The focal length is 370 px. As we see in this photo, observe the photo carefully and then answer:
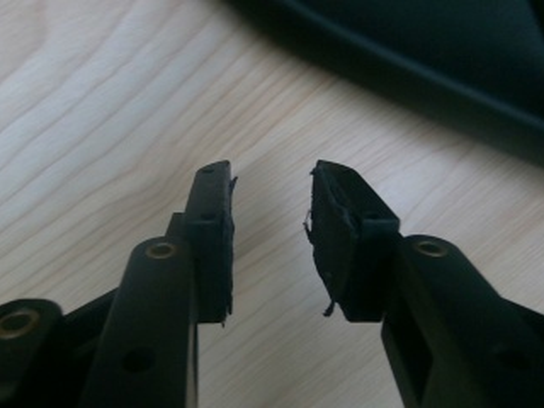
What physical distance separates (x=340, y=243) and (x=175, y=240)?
38 millimetres

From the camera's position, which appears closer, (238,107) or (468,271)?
(468,271)

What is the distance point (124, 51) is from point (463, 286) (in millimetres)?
126

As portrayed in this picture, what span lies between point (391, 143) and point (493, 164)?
41 millimetres

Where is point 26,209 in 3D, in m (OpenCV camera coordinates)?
(-0.087, 0.002, 0.124)

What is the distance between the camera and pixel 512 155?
5.77 inches

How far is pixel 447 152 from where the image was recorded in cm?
14.4

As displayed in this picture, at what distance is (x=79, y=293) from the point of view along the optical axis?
12.7 centimetres

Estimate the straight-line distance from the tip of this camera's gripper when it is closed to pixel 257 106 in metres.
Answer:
0.04

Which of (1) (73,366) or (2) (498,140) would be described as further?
(2) (498,140)

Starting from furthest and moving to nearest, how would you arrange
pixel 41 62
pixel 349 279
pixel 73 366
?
pixel 41 62
pixel 349 279
pixel 73 366

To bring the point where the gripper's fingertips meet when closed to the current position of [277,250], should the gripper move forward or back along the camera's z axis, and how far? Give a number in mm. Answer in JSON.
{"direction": "forward", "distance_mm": 25}

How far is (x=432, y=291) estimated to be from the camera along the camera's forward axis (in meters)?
0.07

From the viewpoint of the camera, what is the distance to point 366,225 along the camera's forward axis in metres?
0.08

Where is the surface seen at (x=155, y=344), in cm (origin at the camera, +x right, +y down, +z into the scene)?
(-1.7, 2.1, 5.3)

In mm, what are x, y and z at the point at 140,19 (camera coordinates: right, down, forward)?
(-47, -66, 128)

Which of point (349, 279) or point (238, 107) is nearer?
point (349, 279)

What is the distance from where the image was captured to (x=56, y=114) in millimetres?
125

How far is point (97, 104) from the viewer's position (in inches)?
4.99

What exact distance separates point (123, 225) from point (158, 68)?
0.188 ft

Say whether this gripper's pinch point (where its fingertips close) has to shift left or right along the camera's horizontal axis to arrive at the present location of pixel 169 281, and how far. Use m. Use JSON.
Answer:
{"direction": "left", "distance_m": 0.021}

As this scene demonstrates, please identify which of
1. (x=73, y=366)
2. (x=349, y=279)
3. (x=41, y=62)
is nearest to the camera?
(x=73, y=366)

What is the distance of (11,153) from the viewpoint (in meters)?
0.12

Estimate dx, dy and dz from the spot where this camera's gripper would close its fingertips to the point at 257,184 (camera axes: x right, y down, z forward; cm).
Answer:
(-0.8, -0.9, 2.3)

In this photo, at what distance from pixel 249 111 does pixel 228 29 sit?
0.03 m

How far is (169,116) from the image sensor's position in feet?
0.43

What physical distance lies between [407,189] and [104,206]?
0.366 ft
